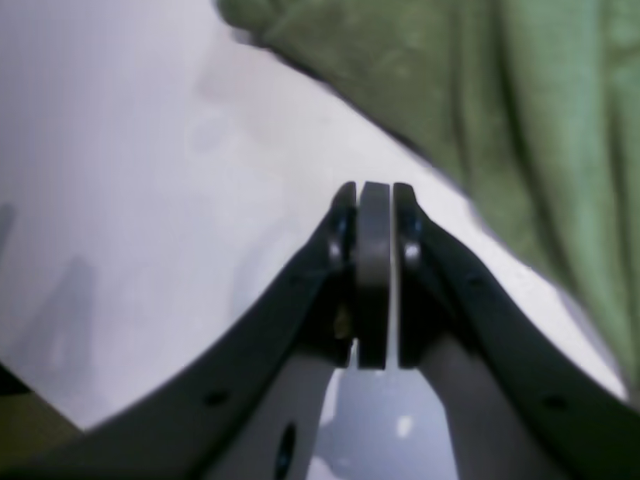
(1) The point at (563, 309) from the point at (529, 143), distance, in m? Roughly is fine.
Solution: 0.08 metres
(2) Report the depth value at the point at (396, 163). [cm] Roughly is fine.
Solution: 21 centimetres
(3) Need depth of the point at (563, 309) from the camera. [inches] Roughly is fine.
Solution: 7 inches
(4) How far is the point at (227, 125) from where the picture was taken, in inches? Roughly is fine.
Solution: 10 inches
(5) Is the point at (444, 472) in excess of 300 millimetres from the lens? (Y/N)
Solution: N
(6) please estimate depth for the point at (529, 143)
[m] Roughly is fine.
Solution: 0.14 metres
